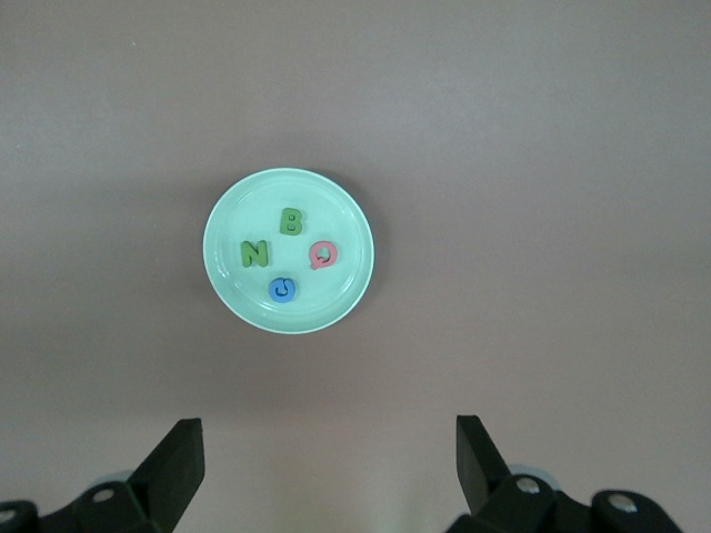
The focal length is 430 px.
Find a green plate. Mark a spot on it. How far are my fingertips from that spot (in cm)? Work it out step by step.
Where the fingertips would meet: at (329, 424), depth ≈ 16.4 cm
Green plate: at (290, 250), depth ≈ 52.0 cm
Forward = object depth − fingertip depth = 52.0 − 16.4 = 35.6 cm
Right of the fingertips ≈ -7.1 cm
Down from the fingertips ≈ -8.1 cm
Total distance = √(forward² + right² + down²) = √(35.6² + (-7.1)² + (-8.1)²) = 37.2 cm
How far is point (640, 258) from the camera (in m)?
0.522
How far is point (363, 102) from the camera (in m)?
0.479
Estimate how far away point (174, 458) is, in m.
0.125
